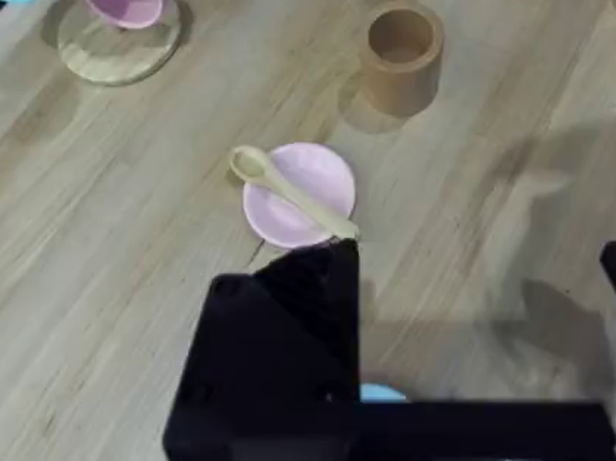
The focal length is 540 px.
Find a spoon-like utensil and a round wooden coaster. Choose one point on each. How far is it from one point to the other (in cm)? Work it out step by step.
Spoon-like utensil: at (252, 163), depth: about 38.2 cm
Round wooden coaster: at (110, 55), depth: about 42.6 cm
Gap across the image: about 15.1 cm
Depth gap = 42.6 - 38.2 = 4.4 cm
Total distance = sqrt(gap across the image^2 + depth gap^2) = sqrt(15.1^2 + 4.4^2) = 15.7 cm
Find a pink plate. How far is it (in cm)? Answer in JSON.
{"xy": [310, 165], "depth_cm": 38.6}
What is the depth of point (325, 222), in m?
0.36
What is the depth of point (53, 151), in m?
0.41
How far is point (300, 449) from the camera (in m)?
0.09
